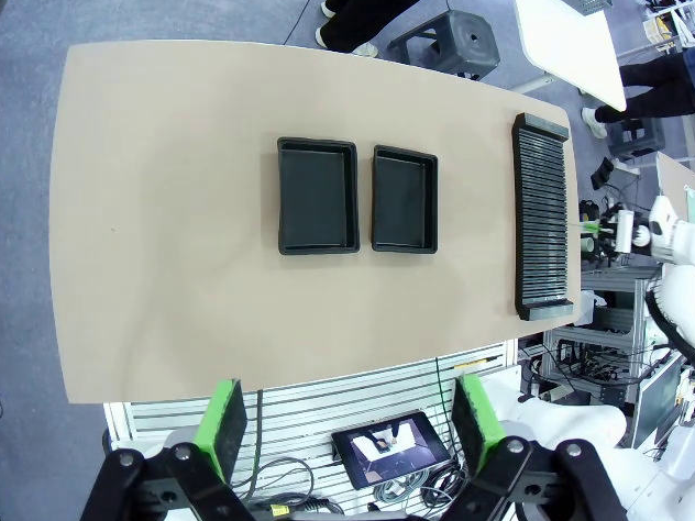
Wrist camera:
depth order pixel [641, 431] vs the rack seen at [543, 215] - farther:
Pixel [641, 431].
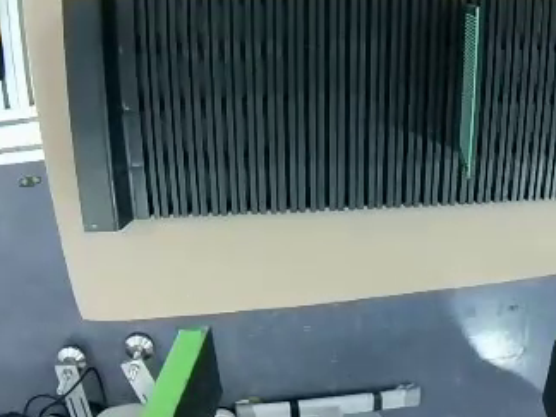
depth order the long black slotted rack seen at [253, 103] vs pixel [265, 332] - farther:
Pixel [265, 332].
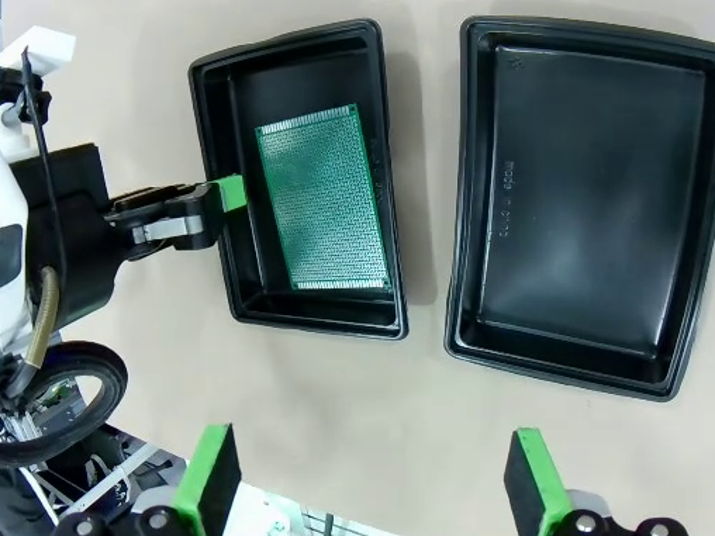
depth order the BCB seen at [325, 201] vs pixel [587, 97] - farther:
The BCB seen at [325, 201].
